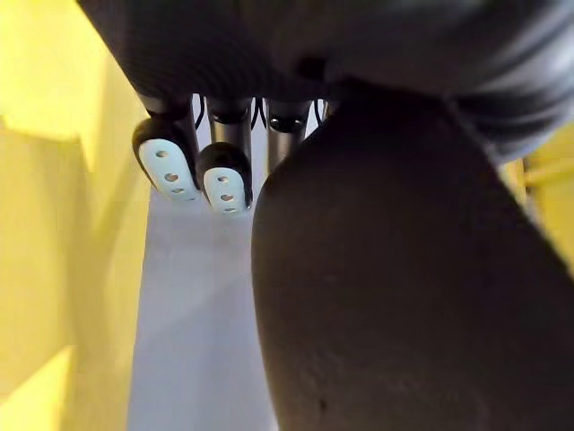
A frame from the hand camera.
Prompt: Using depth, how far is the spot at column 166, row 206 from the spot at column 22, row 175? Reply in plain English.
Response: Roughly 92 mm.

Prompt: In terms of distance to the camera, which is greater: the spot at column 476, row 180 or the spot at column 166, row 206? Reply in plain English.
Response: The spot at column 166, row 206 is the farther one.

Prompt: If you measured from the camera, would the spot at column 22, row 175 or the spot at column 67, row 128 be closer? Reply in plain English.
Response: Going with the spot at column 22, row 175.

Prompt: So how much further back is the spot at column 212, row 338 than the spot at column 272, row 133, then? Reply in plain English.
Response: Roughly 74 mm farther from the camera.

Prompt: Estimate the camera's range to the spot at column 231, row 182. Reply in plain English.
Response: That's 112 mm.

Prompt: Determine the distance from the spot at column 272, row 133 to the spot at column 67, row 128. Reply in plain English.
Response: It comes to 121 mm.

